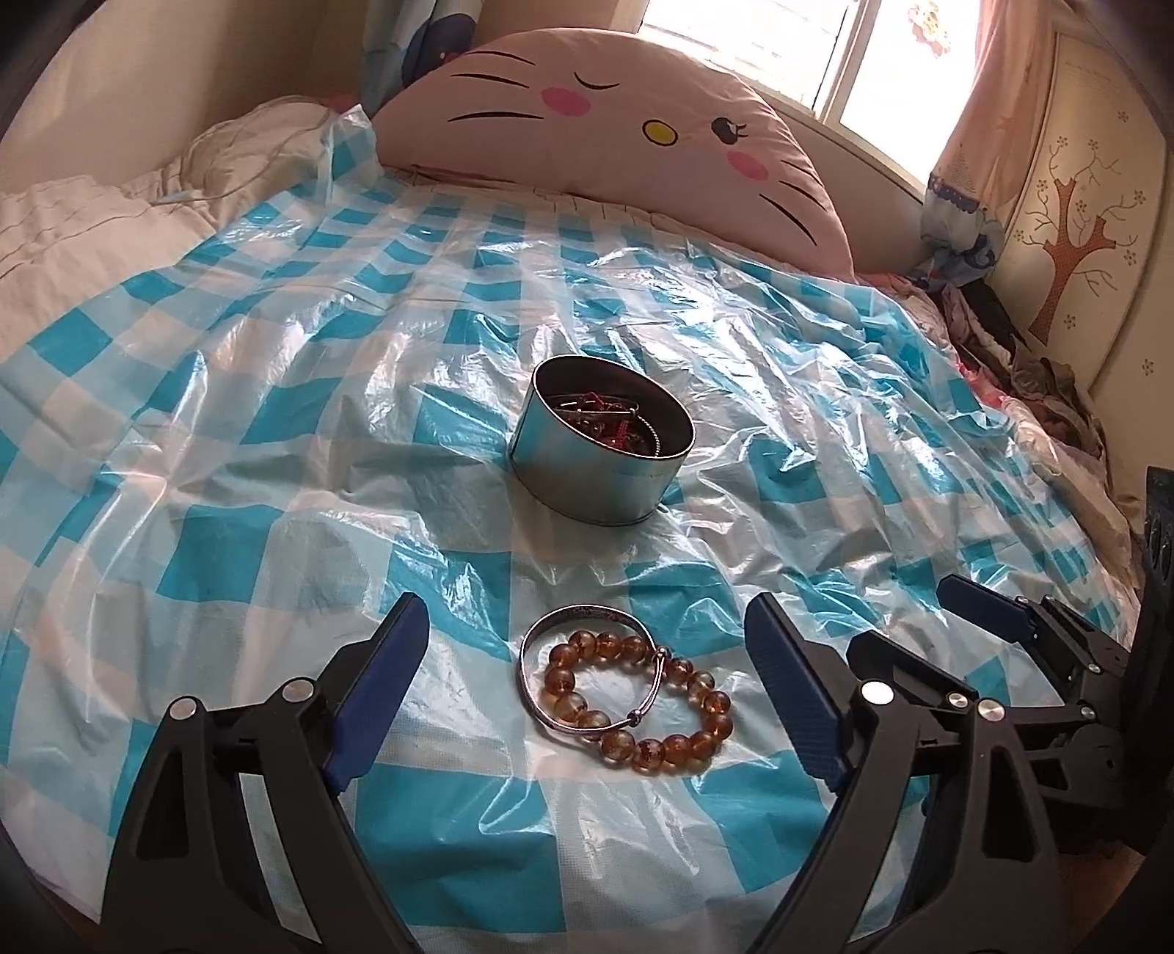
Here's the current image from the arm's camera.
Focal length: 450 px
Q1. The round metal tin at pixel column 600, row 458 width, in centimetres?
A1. 8.8 centimetres

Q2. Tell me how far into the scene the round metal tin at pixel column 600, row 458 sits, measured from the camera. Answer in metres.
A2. 0.217 metres

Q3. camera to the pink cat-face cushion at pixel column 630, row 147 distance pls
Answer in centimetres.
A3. 71.0 centimetres

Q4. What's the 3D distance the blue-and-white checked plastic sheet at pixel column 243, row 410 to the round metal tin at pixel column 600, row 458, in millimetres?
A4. 218 millimetres

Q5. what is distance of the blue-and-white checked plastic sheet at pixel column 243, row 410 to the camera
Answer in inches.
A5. 8.5 inches

